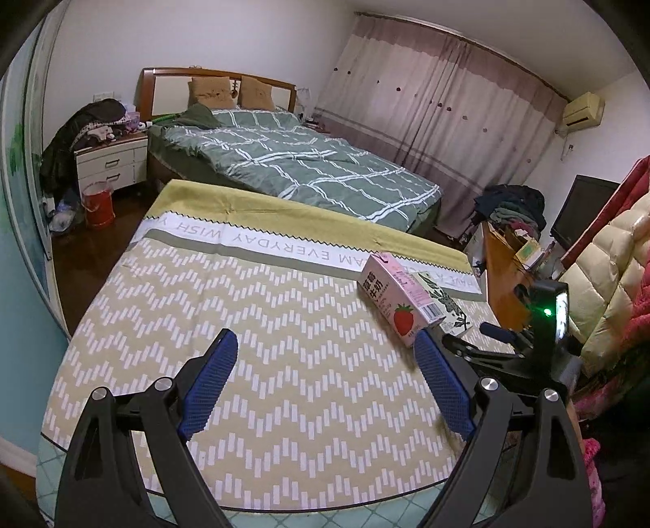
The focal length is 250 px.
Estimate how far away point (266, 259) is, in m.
0.324
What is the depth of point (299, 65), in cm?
231.1
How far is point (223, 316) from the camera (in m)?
0.235
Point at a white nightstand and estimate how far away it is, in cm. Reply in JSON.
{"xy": [127, 165], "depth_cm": 126.4}
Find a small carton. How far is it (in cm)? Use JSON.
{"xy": [400, 297], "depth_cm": 27.9}
